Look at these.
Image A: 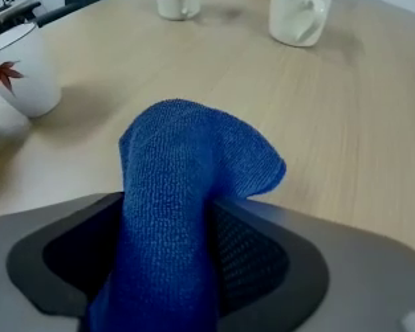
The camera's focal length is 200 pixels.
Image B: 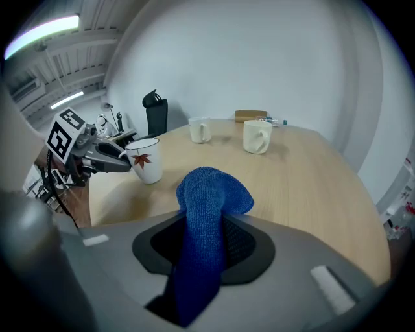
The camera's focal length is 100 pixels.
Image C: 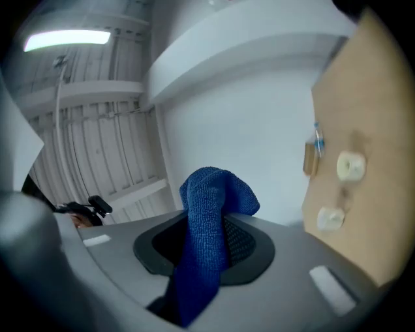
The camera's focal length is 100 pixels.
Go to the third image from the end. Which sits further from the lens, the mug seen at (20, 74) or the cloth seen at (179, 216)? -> the mug
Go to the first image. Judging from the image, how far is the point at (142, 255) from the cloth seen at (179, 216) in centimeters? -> 2.1cm
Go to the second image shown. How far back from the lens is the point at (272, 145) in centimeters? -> 32.7cm
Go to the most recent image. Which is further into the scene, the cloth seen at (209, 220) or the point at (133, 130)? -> the point at (133, 130)
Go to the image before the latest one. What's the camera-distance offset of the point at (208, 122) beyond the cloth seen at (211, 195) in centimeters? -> 27.6cm
